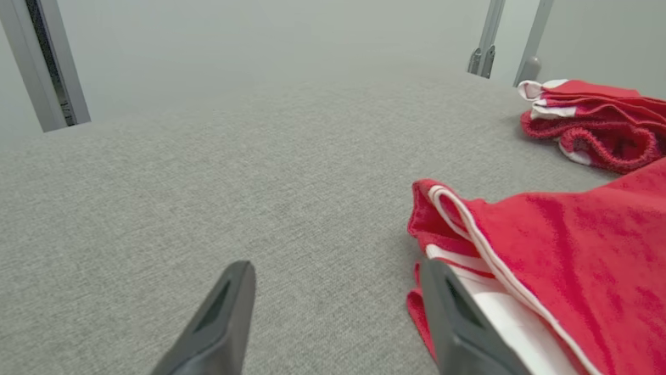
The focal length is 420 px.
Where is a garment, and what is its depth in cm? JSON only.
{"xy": [614, 127], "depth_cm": 30.8}
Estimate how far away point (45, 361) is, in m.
0.150
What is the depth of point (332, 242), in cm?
21.6
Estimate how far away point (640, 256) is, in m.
0.182
